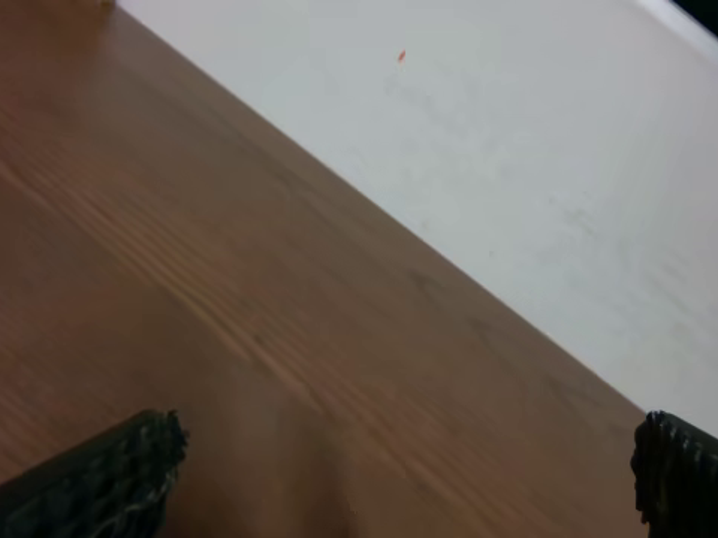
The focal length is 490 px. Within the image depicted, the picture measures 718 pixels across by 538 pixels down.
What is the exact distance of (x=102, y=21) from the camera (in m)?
0.59

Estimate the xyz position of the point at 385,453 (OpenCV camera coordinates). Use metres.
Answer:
(0.018, 0.125, 0.327)

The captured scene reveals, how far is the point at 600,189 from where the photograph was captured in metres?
0.54

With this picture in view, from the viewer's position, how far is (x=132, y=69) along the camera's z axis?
54.2 cm

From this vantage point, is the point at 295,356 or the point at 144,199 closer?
the point at 295,356

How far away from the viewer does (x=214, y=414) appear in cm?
28.4

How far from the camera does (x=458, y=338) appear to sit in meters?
0.50

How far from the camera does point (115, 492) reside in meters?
0.09

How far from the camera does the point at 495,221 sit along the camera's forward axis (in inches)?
23.11

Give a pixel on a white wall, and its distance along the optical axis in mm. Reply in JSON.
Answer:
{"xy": [600, 196], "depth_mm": 537}

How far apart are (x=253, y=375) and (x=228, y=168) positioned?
253mm

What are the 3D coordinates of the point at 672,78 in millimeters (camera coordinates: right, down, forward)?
(330, -202, 478)

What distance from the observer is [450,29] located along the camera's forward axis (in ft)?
1.74

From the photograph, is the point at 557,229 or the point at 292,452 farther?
the point at 557,229

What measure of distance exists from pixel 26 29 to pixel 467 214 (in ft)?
1.59

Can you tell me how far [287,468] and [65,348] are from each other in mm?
134

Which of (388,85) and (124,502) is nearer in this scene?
(124,502)

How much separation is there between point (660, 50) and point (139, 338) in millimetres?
546
